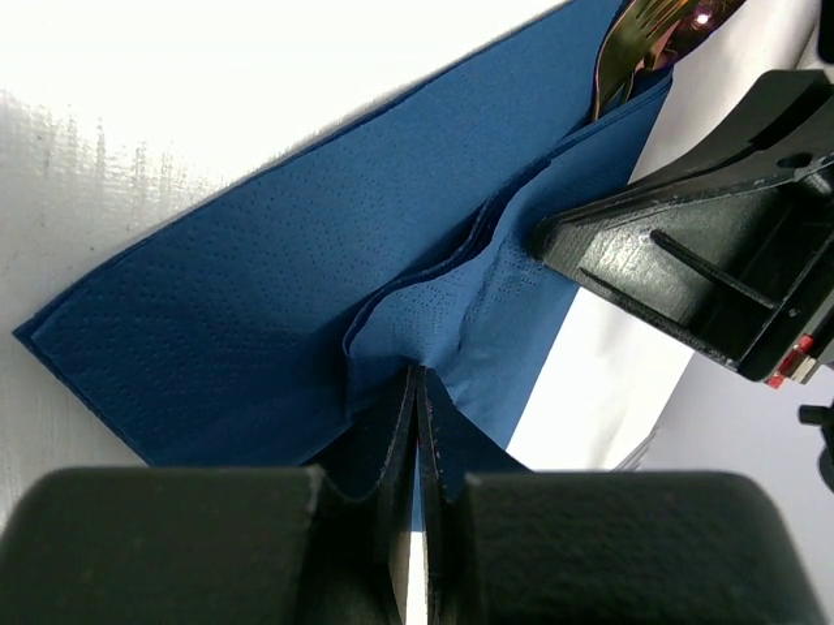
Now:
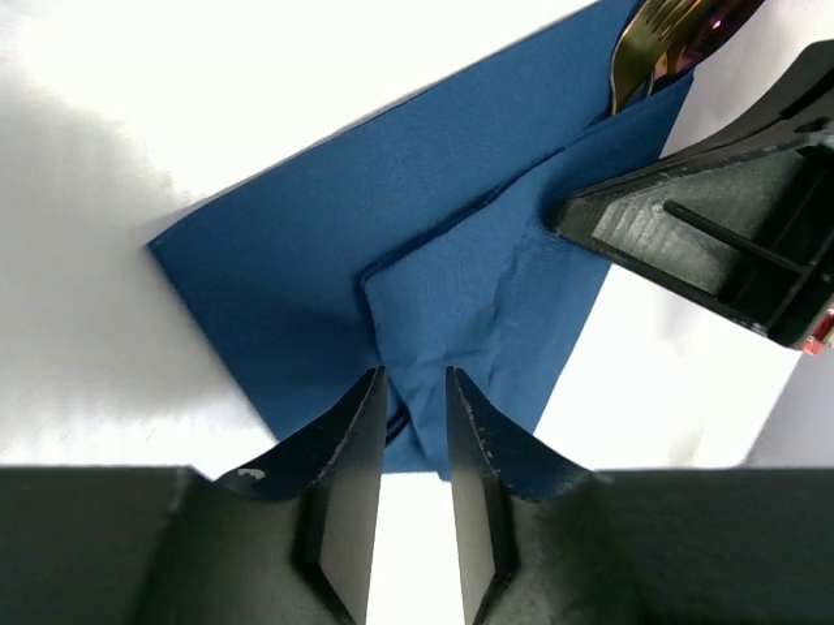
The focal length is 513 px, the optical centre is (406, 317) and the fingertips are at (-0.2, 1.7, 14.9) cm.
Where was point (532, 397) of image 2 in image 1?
[500, 431]
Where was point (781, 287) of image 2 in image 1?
[752, 321]
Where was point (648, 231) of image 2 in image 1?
[632, 261]
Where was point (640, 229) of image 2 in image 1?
[625, 259]
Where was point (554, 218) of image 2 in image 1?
[539, 243]
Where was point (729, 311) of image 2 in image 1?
[703, 346]
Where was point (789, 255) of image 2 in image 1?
[762, 290]
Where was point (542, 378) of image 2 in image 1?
[512, 409]
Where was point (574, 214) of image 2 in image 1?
[562, 241]
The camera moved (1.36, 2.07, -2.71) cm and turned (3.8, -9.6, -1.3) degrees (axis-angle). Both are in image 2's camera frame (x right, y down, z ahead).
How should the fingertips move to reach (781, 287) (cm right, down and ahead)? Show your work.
In image 1: (752, 321)
Lens distortion: small
With the camera's turn undone = (752, 321) rotated by (-3.8, 9.6, 1.3) degrees = (895, 368)
Shift in x = 895 - 781 = 114 px
Pixels from centre = 895 - 406 = 489 px
Depth = (focal length * move right - pixels from centre * move ahead) / shift = (513 * 1.36 - 489 * (-2.71)) / 114 = (697.68 - (-1325.19)) / 114 = 2022.87 / 114 = 17.7 cm
Right of the camera ≈ 13.4 cm
Down from the camera ≈ -1.1 cm
From the fingertips = (right, down, depth) - fingertips = (13.4, -1.1, 17.7) - (-0.2, 1.7, 14.9) = (13.6, -2.8, 2.8) cm
Is that point where the fingertips would close? no
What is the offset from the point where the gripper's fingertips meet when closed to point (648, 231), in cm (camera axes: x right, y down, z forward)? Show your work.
In image 1: (632, 261)
Lens distortion: small
With the camera's turn undone = (632, 261) rotated by (-3.8, 9.6, 1.3) degrees = (743, 298)
Shift in x = 743 - 648 = 95 px
Pixels from centre = 743 - 406 = 337 px
Depth = (focal length * move right - pixels from centre * move ahead) / shift = (513 * 1.36 - 337 * (-2.71)) / 95 = (697.68 - (-913.27)) / 95 = 1610.95 / 95 = 17.0 cm
Right of the camera = (x - centre x) * depth / focal length = (648 - 406) * 17.0 / 513 = 8.0 cm
Down from the camera = (y - centre y) * depth / focal length = (231 - 317) * 17.0 / 513 = -2.8 cm
From the fingertips = (right, down, depth) - fingertips = (8.0, -2.8, 17.0) - (-0.2, 1.7, 14.9) = (8.2, -4.5, 2.1) cm
Is that point where the fingertips would close? no
